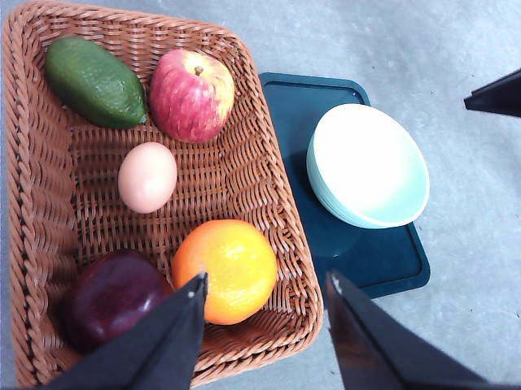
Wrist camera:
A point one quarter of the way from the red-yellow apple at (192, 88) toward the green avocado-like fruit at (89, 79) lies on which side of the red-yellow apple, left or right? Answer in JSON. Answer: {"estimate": "left"}
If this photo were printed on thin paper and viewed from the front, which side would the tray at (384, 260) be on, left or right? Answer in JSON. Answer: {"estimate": "right"}
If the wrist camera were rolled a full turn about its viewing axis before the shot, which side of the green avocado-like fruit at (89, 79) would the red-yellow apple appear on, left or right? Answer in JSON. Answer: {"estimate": "right"}
